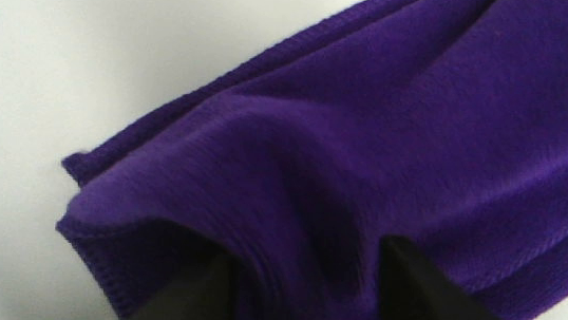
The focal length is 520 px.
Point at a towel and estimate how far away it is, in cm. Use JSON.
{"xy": [413, 151], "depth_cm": 14.3}
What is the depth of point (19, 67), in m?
0.16
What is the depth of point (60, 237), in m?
0.15
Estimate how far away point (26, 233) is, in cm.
15.5
